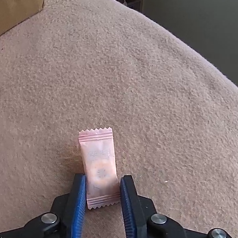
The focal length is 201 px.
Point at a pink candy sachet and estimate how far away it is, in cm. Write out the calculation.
Position in the image: (99, 168)
Edge pixels: (94, 129), (105, 206)
Apparent span = sqrt((105 - 94)^2 + (206 - 129)^2) = 78 px
Real span: about 4.9 cm
Depth = focal length * real span / apparent span = 201 * 4.9 / 78 = 12.6 cm
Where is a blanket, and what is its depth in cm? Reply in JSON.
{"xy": [164, 86], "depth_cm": 15.6}
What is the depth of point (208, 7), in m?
0.458
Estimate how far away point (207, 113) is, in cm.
14.5
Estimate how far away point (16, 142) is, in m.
0.141
